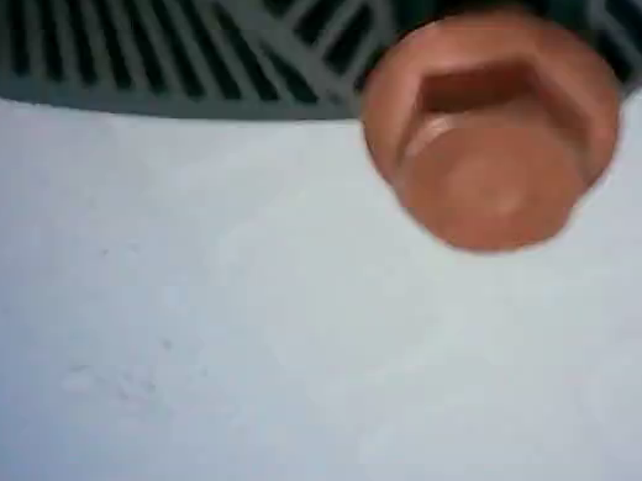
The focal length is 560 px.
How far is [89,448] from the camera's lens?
0.670 feet

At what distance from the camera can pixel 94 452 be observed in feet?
0.669

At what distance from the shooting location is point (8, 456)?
0.197 meters

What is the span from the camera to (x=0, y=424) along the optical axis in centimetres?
20.1

